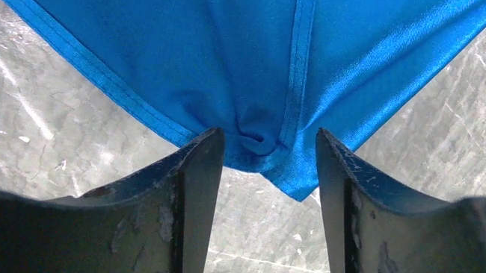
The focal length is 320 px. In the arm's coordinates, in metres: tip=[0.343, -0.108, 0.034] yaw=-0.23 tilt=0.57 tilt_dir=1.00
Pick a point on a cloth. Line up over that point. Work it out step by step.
Cloth: at (262, 26)
Spot straight below the gripper: (262, 117)
Offset right in the picture ≈ 0.000 m
Offset up in the picture ≈ 0.046 m
Picture right, in the arm's axes = (cos(yaw), sin(yaw)) = (cos(-0.23), sin(-0.23)) = (0.974, -0.228)
Picture up, in the arm's axes = (-sin(yaw), cos(yaw)) = (0.228, 0.974)
Move = offset right * picture right + offset up * picture up = 0.000 * (0.974, -0.228) + 0.046 * (0.228, 0.974) = (0.010, 0.045) m
Target = tip + move = (0.343, -0.108) + (0.010, 0.045) = (0.353, -0.063) m
Length of the move = sqrt(0.010^2 + 0.045^2) = 0.046 m
Lined up before the move (within 0.02 m)? 0.046 >= 0.02, so no
